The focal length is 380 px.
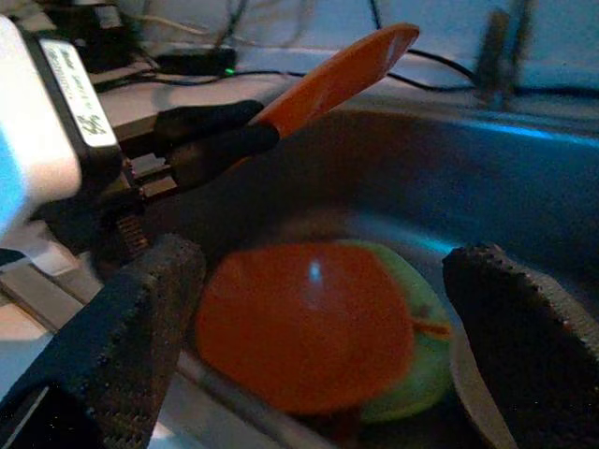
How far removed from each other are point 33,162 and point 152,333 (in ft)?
0.16

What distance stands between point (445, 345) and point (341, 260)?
12.8cm

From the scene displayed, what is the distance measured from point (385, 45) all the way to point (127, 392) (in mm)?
213

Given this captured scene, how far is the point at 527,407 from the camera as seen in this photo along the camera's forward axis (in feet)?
0.23

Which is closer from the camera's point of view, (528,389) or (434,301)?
(528,389)

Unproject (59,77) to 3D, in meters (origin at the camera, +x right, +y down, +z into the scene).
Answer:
(-0.064, -0.038, 0.099)

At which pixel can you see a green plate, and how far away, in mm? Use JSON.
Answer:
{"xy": [421, 365], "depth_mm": 338}

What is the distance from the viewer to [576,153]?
1.127ft

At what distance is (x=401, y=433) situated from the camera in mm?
298

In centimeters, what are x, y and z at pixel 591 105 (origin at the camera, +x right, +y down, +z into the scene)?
(30.1, -12.0, 38.6)

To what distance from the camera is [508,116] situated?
383 millimetres

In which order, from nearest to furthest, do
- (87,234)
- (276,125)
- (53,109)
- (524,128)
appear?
(53,109)
(87,234)
(276,125)
(524,128)

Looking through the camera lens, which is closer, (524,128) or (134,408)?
(134,408)

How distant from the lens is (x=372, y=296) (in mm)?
367

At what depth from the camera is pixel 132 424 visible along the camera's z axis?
0.07 metres

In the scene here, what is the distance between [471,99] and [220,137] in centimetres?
34.7

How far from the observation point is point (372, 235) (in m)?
0.49

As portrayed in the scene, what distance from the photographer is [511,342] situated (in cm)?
7.5
